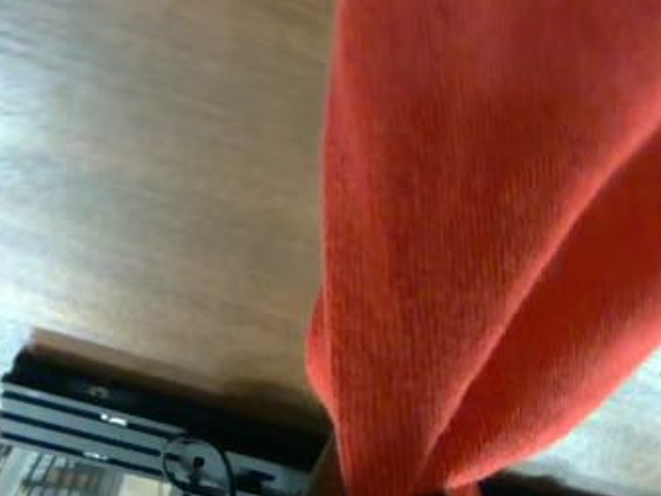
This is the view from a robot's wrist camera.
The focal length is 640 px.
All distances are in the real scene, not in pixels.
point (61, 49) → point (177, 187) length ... 3 in
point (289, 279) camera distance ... 12 in
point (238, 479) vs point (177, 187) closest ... point (177, 187)
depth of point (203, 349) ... 13 in
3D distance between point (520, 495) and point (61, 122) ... 13 in
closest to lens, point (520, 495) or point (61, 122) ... point (61, 122)
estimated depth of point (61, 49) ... 10 in
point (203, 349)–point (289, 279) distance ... 3 in
